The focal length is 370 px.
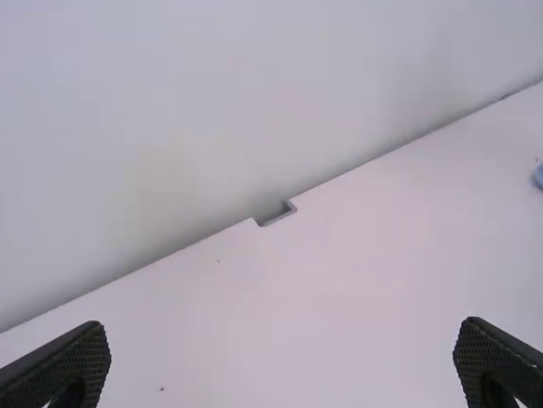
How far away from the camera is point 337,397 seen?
14.09 inches

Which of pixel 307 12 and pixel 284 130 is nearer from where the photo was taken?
pixel 307 12

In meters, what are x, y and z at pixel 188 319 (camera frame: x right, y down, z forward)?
(-0.102, 0.143, 0.447)

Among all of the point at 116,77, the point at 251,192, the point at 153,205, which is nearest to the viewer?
the point at 116,77

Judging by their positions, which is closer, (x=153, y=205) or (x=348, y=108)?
(x=153, y=205)

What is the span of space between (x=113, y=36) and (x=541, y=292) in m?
0.548

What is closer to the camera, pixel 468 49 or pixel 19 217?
pixel 19 217

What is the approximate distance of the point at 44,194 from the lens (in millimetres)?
423

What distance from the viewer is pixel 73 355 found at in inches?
3.15

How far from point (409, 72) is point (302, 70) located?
21.0 centimetres

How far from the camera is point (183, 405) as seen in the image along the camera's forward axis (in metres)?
0.372

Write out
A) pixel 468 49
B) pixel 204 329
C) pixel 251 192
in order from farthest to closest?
1. pixel 468 49
2. pixel 251 192
3. pixel 204 329

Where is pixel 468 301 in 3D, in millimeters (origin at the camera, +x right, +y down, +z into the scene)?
(230, 114, 415)

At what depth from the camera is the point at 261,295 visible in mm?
459

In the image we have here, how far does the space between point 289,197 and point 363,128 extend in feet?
0.561

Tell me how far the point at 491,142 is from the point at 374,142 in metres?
0.206

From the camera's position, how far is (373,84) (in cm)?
56.6

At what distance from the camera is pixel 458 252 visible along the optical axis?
46.7 cm

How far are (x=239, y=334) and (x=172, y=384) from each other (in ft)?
0.287

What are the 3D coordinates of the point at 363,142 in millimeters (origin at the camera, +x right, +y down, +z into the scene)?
(160, -106, 628)

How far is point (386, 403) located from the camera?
347mm

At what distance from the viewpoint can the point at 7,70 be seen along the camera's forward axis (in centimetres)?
34.5

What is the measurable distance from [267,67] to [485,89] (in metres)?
0.498
